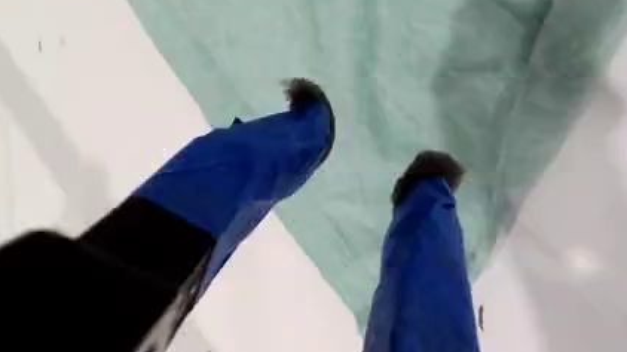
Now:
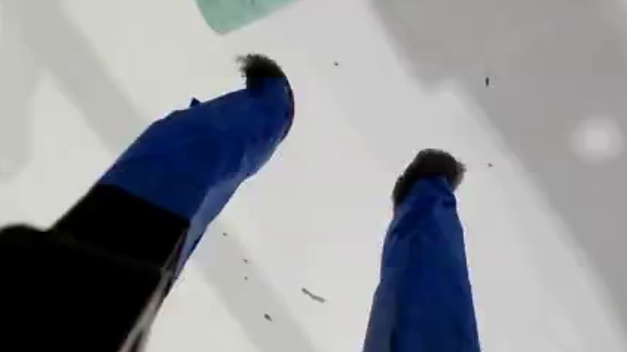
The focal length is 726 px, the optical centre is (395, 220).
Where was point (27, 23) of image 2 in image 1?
[83, 203]
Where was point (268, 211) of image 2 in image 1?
[244, 329]
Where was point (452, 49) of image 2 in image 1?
[368, 201]
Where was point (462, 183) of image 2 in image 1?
hidden
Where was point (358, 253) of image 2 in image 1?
out of view
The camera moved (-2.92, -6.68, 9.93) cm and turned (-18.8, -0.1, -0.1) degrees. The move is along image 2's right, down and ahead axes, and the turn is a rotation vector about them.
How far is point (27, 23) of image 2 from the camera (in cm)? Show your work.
Same point in image 1: (83, 203)
Lens distortion: small
With the camera's turn undone = (83, 203) rotated by (18.8, 0.1, 0.1) degrees = (65, -47)
Parallax in y = -47 - 23 = -70 px
Pixels from centre = -47 - 220 = -267 px
Depth = (focal length × move down - pixels from centre × move ahead) / parallax = (726 × (-6.68) - (-267) × 9.93) / (-70) = (-4849.68 - (-2651.31)) / (-70) = -2198.37 / (-70) = 31.4 cm
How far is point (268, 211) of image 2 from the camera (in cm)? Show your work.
Same point in image 1: (244, 329)
Lens distortion: small
With the camera's turn undone = (244, 329) rotated by (18.8, 0.1, 0.1) degrees = (245, 88)
Parallax in y = 88 - 211 = -123 px
Pixels from centre = 88 - 220 = -132 px
Depth = (focal length × move down - pixels from centre × move ahead) / parallax = (726 × (-6.68) - (-132) × 9.93) / (-123) = (-4849.68 - (-1310.76)) / (-123) = -3538.92 / (-123) = 28.8 cm
